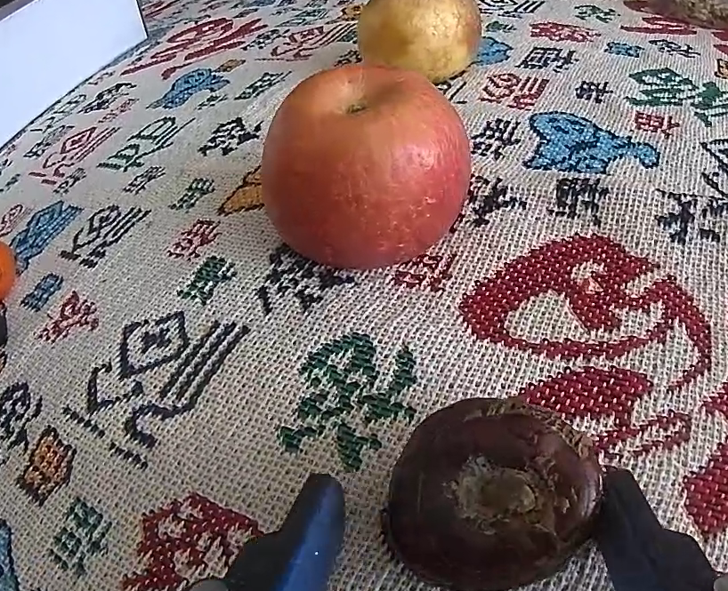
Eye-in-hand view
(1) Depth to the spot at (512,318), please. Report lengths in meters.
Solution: around 0.155 m
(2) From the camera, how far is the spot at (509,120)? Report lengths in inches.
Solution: around 9.2 in
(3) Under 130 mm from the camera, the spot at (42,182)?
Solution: no
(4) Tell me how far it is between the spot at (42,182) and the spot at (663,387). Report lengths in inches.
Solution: around 13.7 in
